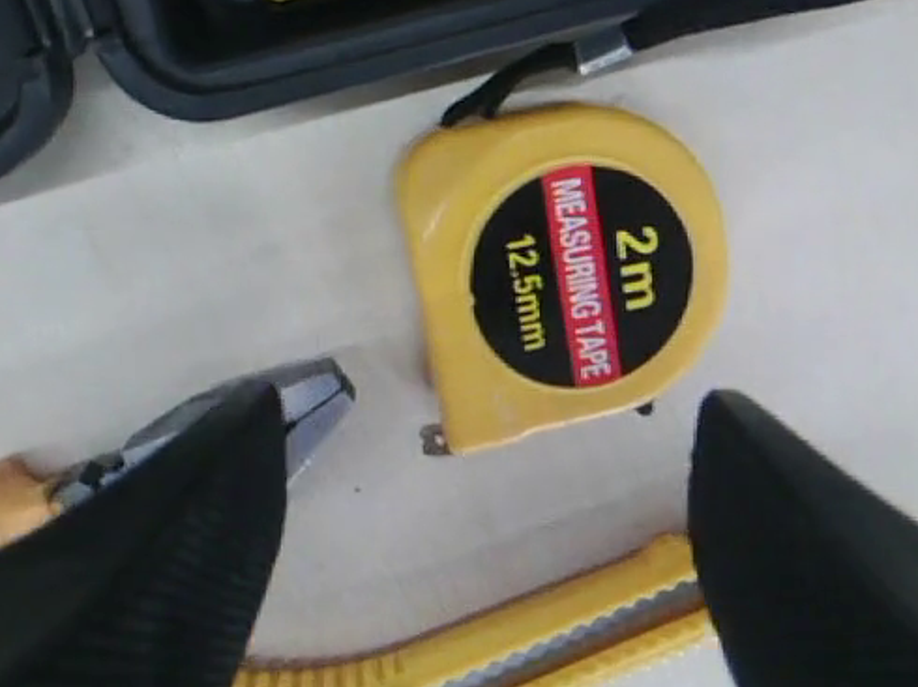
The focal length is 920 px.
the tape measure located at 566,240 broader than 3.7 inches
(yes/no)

No

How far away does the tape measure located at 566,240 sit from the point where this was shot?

About 0.162 meters

